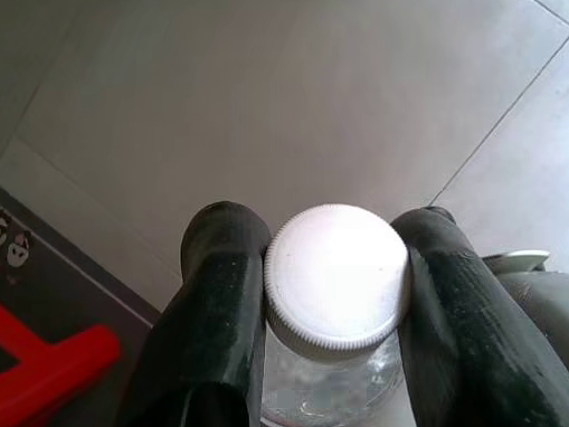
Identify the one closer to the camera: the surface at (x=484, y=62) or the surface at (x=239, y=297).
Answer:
The surface at (x=239, y=297)
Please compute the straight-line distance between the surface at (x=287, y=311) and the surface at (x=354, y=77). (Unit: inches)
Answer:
23.0 inches
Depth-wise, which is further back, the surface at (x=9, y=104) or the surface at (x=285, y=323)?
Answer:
The surface at (x=9, y=104)
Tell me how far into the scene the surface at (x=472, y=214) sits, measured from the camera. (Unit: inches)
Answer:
24.0 inches
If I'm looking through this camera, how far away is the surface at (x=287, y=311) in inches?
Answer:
2.9 inches
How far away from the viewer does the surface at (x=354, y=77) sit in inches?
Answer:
24.2 inches
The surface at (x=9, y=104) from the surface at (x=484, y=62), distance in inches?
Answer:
30.6 inches
